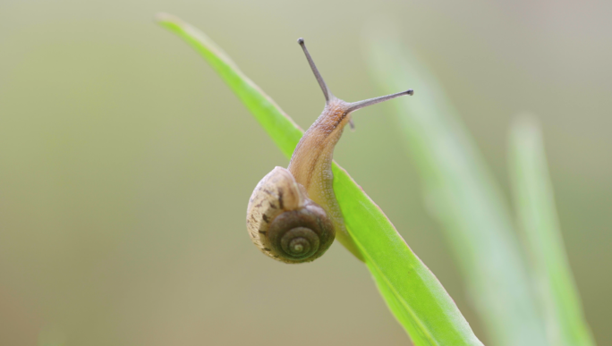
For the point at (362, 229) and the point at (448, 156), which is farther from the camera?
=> The point at (448, 156)
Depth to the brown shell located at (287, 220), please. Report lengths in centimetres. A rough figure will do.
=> 5 centimetres
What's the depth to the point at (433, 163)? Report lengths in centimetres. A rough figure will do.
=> 7 centimetres
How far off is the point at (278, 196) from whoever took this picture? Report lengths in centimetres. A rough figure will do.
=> 5 centimetres
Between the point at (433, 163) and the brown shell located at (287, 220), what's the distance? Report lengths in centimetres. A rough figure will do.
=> 3 centimetres
